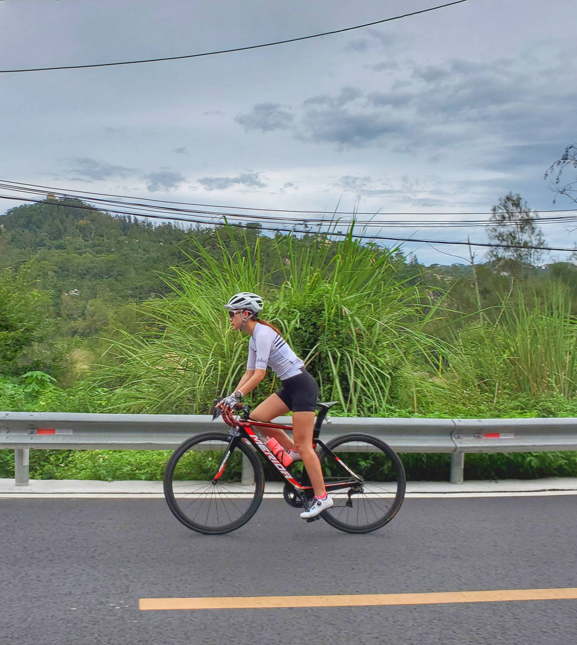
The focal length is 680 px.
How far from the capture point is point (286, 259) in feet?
29.7

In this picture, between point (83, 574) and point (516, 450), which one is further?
point (516, 450)

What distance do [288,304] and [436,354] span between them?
1993 mm

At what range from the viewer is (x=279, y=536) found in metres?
4.97

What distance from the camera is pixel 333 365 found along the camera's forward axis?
761 cm

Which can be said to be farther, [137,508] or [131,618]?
[137,508]

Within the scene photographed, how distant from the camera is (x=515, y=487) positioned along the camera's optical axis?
6430 millimetres

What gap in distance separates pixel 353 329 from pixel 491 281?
41.0 metres

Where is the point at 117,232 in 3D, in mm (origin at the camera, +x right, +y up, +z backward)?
(-15601, 8214, -61625)

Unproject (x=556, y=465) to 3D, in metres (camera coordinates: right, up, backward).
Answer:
(2.72, -1.45, -6.85)

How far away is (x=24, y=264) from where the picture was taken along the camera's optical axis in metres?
44.6

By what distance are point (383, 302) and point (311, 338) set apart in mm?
1144

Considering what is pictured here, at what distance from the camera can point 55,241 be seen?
66.5 meters

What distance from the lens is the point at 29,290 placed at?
4362 cm

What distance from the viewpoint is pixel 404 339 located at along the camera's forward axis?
27.2 feet

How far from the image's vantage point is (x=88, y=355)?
521 inches

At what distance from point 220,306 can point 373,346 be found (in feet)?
6.58

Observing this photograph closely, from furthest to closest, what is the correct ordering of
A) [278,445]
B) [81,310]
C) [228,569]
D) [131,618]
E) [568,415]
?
[81,310] → [568,415] → [278,445] → [228,569] → [131,618]

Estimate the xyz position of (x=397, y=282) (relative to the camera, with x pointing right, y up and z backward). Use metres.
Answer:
(1.41, 0.52, -8.76)

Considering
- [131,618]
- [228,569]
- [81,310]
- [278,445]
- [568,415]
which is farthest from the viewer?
[81,310]

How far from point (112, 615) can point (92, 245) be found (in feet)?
214

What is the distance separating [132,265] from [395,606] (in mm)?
36151

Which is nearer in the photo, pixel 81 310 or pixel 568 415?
pixel 568 415
